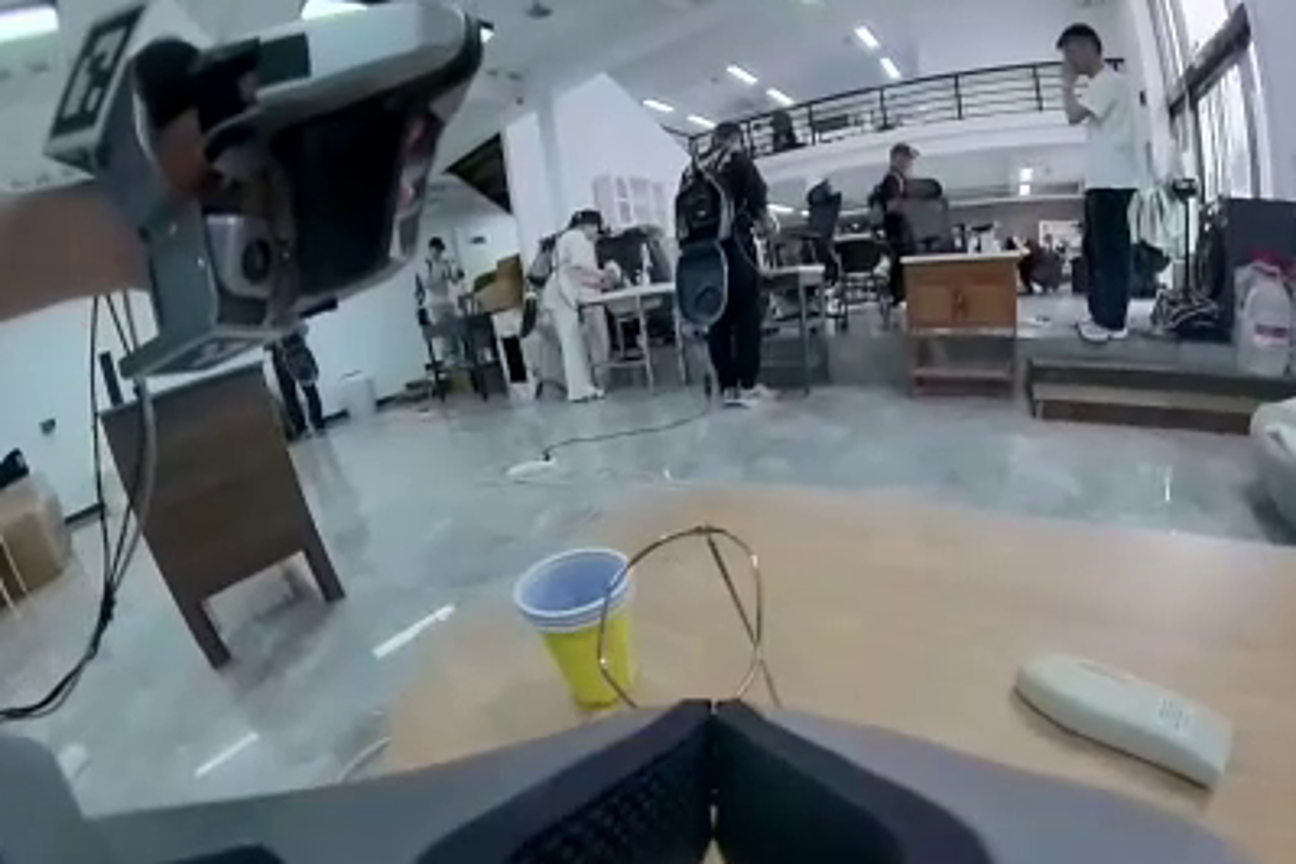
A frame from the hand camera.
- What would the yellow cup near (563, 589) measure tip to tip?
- 99 millimetres.
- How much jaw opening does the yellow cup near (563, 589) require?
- Just about 53 millimetres.
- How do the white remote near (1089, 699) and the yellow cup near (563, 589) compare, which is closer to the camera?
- The white remote is nearer the lens.
